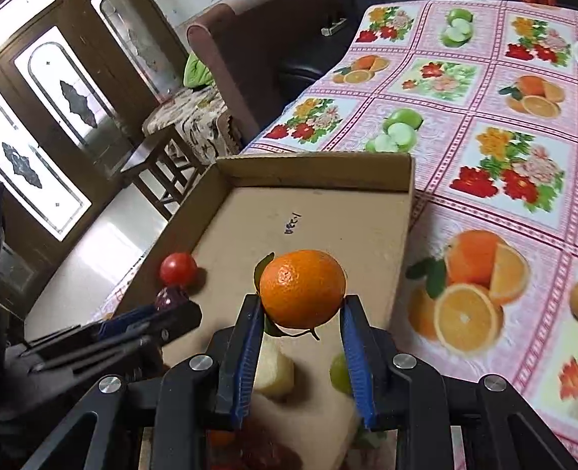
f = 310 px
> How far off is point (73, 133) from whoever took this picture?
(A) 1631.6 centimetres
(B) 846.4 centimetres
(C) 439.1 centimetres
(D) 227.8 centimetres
D
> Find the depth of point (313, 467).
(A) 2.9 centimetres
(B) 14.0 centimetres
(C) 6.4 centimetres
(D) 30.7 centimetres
B
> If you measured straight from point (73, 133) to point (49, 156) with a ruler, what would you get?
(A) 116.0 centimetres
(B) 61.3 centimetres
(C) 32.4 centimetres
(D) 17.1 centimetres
C
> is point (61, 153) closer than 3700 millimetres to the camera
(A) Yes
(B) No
A
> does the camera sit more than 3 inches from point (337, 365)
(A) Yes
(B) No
A
